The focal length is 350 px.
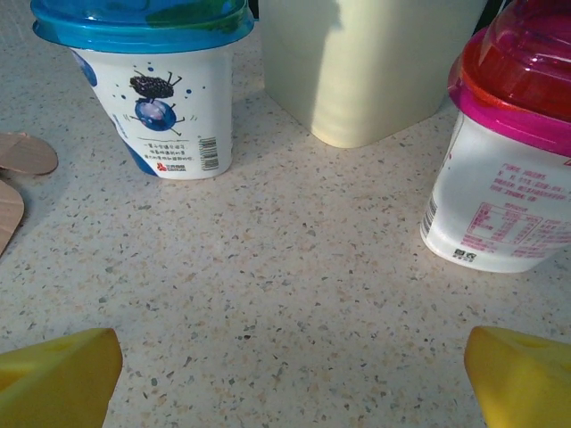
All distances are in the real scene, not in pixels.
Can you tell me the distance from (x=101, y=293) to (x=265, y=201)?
4.03 inches

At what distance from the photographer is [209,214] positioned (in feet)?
0.685

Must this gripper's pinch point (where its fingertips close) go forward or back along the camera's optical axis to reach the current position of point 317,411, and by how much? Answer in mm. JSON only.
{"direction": "forward", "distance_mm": 50}

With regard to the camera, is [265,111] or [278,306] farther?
[265,111]

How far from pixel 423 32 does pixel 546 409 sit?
0.639ft

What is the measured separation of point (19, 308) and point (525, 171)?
228 millimetres

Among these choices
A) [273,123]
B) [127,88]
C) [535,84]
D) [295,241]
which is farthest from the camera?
[273,123]

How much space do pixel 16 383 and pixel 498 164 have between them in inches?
5.93

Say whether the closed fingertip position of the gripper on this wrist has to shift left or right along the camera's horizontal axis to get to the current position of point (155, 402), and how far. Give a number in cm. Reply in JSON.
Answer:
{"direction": "left", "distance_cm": 5.6}

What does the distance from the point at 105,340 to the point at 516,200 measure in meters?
0.146

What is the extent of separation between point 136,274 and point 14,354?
10.7cm

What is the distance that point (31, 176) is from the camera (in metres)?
0.226

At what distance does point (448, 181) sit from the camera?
0.506 feet

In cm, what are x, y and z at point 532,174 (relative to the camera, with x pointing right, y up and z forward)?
(8.7, 1.5, 12.2)

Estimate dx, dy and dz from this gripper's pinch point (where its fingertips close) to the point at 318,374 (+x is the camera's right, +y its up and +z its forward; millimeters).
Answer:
(13, -34, 59)

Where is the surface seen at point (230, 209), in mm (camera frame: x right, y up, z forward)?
(-34, 5, 212)

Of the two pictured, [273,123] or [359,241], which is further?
[273,123]

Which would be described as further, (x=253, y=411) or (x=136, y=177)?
(x=136, y=177)

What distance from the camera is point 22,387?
0.208 feet

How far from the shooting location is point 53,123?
0.261 meters

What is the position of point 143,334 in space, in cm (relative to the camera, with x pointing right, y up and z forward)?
(-6.7, -5.5, 16.1)

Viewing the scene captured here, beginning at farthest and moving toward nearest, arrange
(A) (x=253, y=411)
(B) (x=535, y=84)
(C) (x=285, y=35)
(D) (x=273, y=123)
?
(D) (x=273, y=123), (C) (x=285, y=35), (A) (x=253, y=411), (B) (x=535, y=84)

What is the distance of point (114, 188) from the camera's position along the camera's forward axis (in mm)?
220

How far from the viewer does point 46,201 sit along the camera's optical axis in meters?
0.212

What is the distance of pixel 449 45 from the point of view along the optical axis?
21.4cm

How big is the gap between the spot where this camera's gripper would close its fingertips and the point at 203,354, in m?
0.079

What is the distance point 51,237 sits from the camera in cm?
19.5
